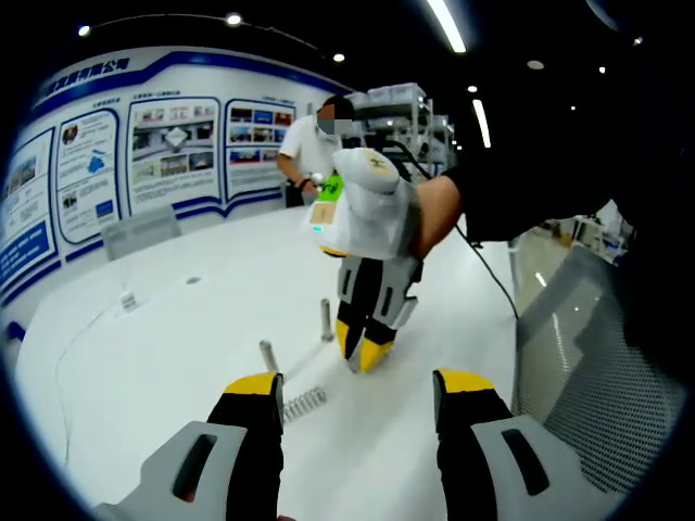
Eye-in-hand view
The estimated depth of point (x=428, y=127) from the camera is 2203 millimeters.
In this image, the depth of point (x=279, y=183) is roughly 2463 millimeters.
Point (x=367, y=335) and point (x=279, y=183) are 2625 millimeters apart.
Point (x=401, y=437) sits 160 millimeters from the camera.
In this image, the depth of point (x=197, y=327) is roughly 287 millimeters.
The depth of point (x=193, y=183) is 1633 millimeters.
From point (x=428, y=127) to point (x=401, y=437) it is 2815 millimeters.
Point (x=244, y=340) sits 276 millimeters from the camera.
